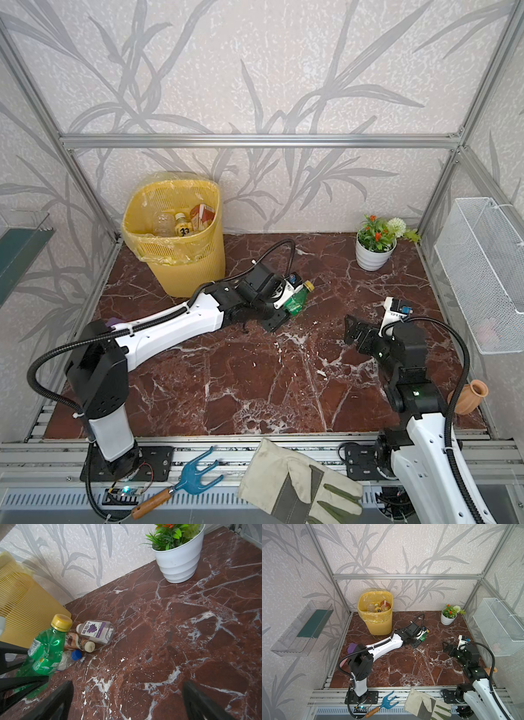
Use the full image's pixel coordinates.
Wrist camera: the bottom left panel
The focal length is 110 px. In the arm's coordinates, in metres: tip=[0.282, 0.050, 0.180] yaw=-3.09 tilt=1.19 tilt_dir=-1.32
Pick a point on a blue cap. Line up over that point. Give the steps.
Blue cap: pixel (76, 655)
Going straight down, the gripper lands at: (165, 702)
Gap right in the image ~ -0.252 m
Gap up in the image ~ 0.132 m
Image right, in the arm's axes = (cos(yaw), sin(yaw)) = (cos(-3.09), sin(-3.09)) = (-0.999, -0.052)
Image up, in the arm's axes = (-sin(yaw), cos(yaw)) = (0.052, -0.999)
Move = gap right * image right + gap up * image up = -0.252 * (-0.999, -0.052) + 0.132 * (0.052, -0.999) = (0.259, -0.119) m
Goal = tip + move = (0.282, 0.050) + (0.259, -0.119) = (0.541, -0.069) m
Length of the move = sqrt(0.259**2 + (-0.119)**2) = 0.285 m
Lined up before moving (within 0.02 m)? 0.285 >= 0.02, so no
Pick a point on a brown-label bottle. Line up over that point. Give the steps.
Brown-label bottle: pixel (74, 641)
Going straight down, the gripper lands at: (165, 702)
Gap right in the image ~ -0.252 m
Gap up in the image ~ 0.171 m
Image right, in the arm's axes = (cos(yaw), sin(yaw)) = (cos(-3.09), sin(-3.09)) = (-0.999, -0.052)
Image up, in the arm's axes = (-sin(yaw), cos(yaw)) = (0.052, -0.999)
Move = gap right * image right + gap up * image up = -0.252 * (-0.999, -0.052) + 0.171 * (0.052, -0.999) = (0.261, -0.158) m
Goal = tip + move = (0.282, 0.050) + (0.261, -0.158) = (0.543, -0.108) m
Length of the move = sqrt(0.261**2 + (-0.158)**2) = 0.305 m
Lined up before moving (within 0.02 m)? 0.305 >= 0.02, so no
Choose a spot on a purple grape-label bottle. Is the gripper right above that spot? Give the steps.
Purple grape-label bottle: pixel (96, 631)
Going straight down, the gripper lands at: (165, 702)
Gap right in the image ~ -0.166 m
Gap up in the image ~ 0.185 m
Image right, in the arm's axes = (cos(yaw), sin(yaw)) = (cos(-3.09), sin(-3.09)) = (-0.999, -0.052)
Image up, in the arm's axes = (-sin(yaw), cos(yaw)) = (0.052, -0.999)
Move = gap right * image right + gap up * image up = -0.166 * (-0.999, -0.052) + 0.185 * (0.052, -0.999) = (0.175, -0.176) m
Goal = tip + move = (0.282, 0.050) + (0.175, -0.176) = (0.457, -0.126) m
Length of the move = sqrt(0.175**2 + (-0.176)**2) = 0.248 m
Lined up (within 0.02 m)? 0.248 >= 0.02, so no
